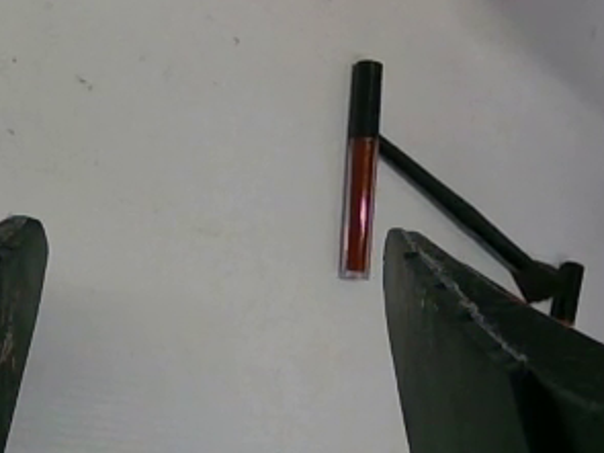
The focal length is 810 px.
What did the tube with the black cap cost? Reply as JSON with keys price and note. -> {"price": null, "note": "can't tell the price from a photo"}
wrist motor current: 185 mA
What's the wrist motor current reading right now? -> 185 mA
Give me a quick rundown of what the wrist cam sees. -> A pale, slightly marked surface fills most of the view, with dark gripper fingers at the left and lower right. A slim clear tube with reddish-brown contents and a black cap lies between them. A thin black stick runs diagonally from behind the tube toward the right, where another dark capped item is partly hidden by the gripper.
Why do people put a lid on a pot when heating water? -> The lid traps heat and steam, so the water boils sooner.
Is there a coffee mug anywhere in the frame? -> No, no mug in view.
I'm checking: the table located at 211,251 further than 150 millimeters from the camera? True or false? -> True.
